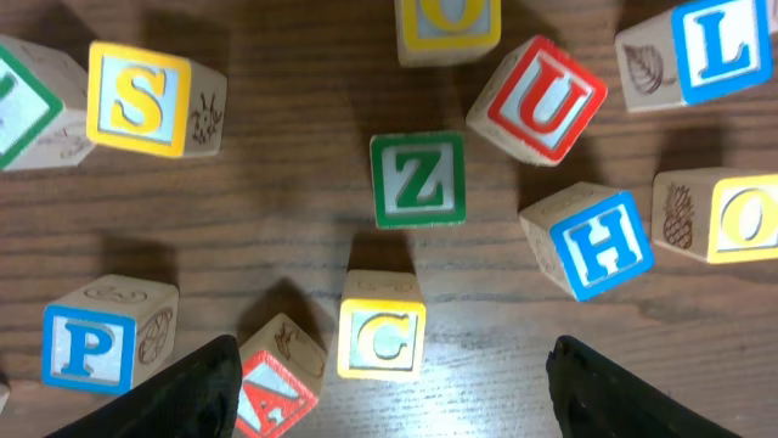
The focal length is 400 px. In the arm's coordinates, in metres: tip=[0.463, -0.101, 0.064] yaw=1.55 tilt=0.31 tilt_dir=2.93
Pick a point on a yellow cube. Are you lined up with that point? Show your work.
Yellow cube: at (382, 305)
Where the gripper would land: (381, 300)
Error right in the picture ≈ 0.000 m
Error up in the picture ≈ -0.002 m
Picture right, in the arm's axes = (cos(yaw), sin(yaw)) = (cos(1.55), sin(1.55)) = (0.021, 1.000)
Picture up, in the arm's axes = (-sin(yaw), cos(yaw)) = (-1.000, 0.021)
Move = error right * picture right + error up * picture up = 0.000 * (0.021, 1.000) + (-0.002) * (-1.000, 0.021) = (0.002, 0.000) m
Target = tip + move = (0.463, -0.101) + (0.002, 0.000) = (0.465, -0.101) m
Length of the move = sqrt(0.002^2 + 0.000^2) = 0.002 m
Lined up (within 0.02 m)? 0.002 < 0.02, so yes
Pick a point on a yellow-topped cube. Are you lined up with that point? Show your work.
Yellow-topped cube: at (158, 95)
Where the gripper would land: (381, 300)
Error right in the picture ≈ -0.068 m
Error up in the picture ≈ 0.066 m
Picture right, in the arm's axes = (cos(yaw), sin(yaw)) = (cos(1.55), sin(1.55)) = (0.021, 1.000)
Picture up, in the arm's axes = (-sin(yaw), cos(yaw)) = (-1.000, 0.021)
Move = error right * picture right + error up * picture up = -0.068 * (0.021, 1.000) + 0.066 * (-1.000, 0.021) = (-0.067, -0.067) m
Target = tip + move = (0.463, -0.101) + (-0.067, -0.067) = (0.396, -0.168) m
Length of the move = sqrt((-0.067)^2 + (-0.067)^2) = 0.095 m
Lined up (within 0.02 m)? 0.095 >= 0.02, so no
